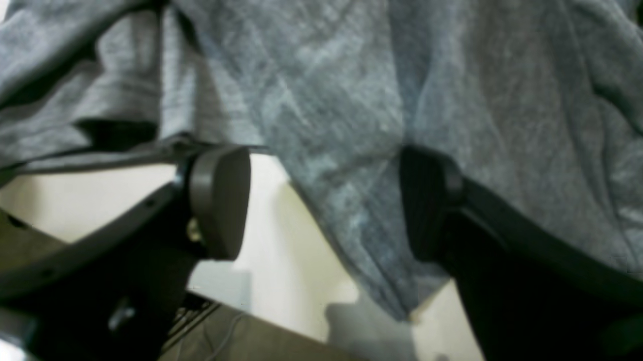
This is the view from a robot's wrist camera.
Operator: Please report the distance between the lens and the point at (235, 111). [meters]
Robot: 0.159 meters
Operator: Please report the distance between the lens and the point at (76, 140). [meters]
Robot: 0.159 meters
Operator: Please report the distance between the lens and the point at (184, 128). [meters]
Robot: 0.146 meters
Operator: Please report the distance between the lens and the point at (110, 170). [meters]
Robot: 0.168 meters
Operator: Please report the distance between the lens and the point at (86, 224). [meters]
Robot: 0.170 meters
